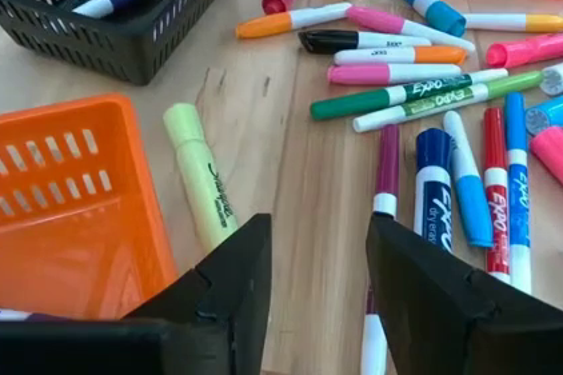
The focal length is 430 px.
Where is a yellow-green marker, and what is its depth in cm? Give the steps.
Location: (216, 223)
Opposite edges: (183, 181), (217, 168)
Span in pixels = sqrt((217 - 183)^2 + (181 - 168)^2) = 36 px
Actual span ≈ 1.7 cm
Depth = focal length * actual span / span in pixels = 430 * 1.7 / 36 = 20.3 cm
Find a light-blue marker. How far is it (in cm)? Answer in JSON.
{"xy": [515, 127], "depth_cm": 24.5}
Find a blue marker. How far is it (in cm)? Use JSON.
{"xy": [444, 18], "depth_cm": 29.6}
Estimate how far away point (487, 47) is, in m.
0.301
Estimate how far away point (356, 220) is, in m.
0.212
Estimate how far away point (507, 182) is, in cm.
22.4
